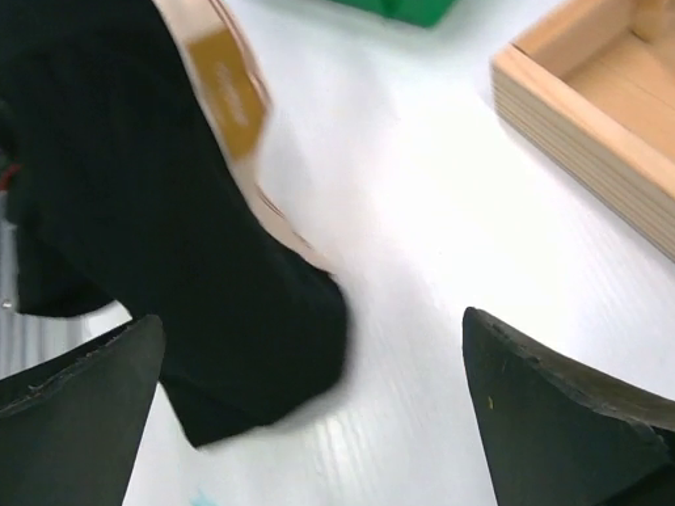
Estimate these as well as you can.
Between point (232, 223) and point (266, 192), the one more in the foreground is point (232, 223).
The garment seen at (156, 214) is at a depth of 218mm.
Point (58, 468) appears at a camera distance of 91mm.
The camera is separated from point (636, 473) by 65mm.
Relative to the camera, point (560, 244) sits at a depth of 304mm.
The camera sees point (185, 66) at a depth of 215mm.
Looking through the camera, point (207, 442) is about 327mm away.
